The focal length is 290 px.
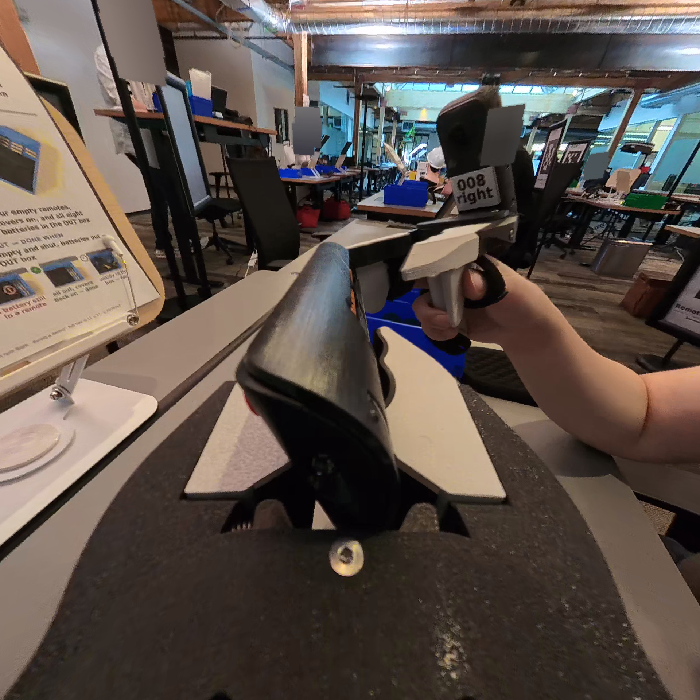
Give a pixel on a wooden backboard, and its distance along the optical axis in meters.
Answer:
[137, 253], 0.346 meters

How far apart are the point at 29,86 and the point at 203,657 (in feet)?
1.50

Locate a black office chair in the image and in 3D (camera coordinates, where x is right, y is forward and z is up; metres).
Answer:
[265, 212], at (-0.397, 1.377, 0.645)

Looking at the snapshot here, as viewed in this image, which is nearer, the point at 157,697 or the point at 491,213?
the point at 157,697

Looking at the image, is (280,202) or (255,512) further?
(280,202)

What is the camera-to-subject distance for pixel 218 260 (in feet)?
10.12

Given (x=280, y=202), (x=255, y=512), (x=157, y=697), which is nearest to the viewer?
(x=157, y=697)

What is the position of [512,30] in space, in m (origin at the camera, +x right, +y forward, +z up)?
(2.263, 4.092, 4.457)

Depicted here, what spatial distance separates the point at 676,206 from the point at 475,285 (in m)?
5.14

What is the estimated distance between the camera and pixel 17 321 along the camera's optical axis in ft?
0.80

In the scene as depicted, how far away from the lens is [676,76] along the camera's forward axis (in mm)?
4617

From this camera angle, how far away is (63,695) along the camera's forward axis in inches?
1.41

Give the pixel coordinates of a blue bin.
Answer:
(416, 341)

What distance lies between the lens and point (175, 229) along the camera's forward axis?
229.1 centimetres

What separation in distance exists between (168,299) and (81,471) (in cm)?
209.7

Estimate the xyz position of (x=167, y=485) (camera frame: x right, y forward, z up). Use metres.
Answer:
(-0.039, 0.063, -0.029)

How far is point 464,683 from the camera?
38mm

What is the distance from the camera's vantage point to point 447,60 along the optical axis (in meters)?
4.65

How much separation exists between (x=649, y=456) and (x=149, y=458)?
0.48m

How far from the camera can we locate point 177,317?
0.61m
